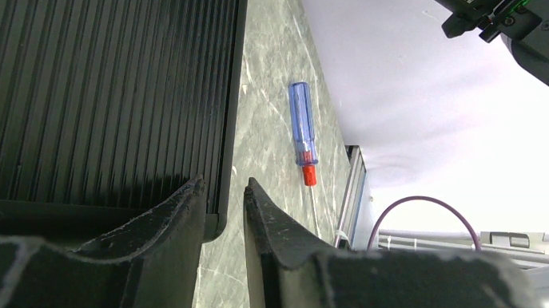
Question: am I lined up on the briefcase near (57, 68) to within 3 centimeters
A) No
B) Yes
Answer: A

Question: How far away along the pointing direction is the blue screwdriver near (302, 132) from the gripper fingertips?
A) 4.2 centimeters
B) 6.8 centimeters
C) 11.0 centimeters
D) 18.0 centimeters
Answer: D

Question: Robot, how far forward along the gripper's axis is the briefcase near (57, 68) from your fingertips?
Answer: 1.3 centimeters

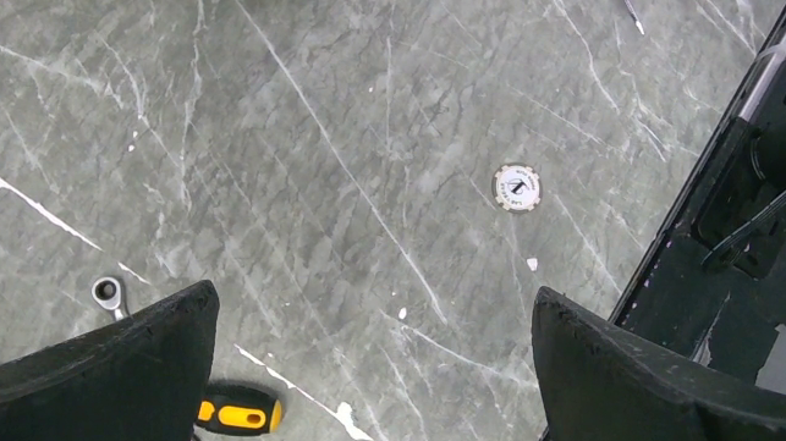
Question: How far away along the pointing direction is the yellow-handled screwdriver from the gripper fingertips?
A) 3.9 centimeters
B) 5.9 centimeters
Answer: A

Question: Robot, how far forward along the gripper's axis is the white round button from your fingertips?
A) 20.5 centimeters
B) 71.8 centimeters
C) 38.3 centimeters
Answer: A

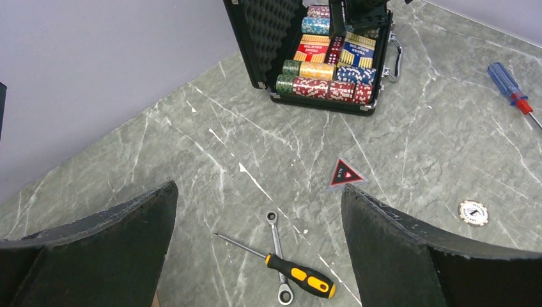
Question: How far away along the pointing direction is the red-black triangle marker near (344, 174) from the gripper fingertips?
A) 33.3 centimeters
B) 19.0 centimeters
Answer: B

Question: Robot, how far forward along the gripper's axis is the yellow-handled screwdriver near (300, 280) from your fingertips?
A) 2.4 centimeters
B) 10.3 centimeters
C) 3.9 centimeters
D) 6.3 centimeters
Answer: A

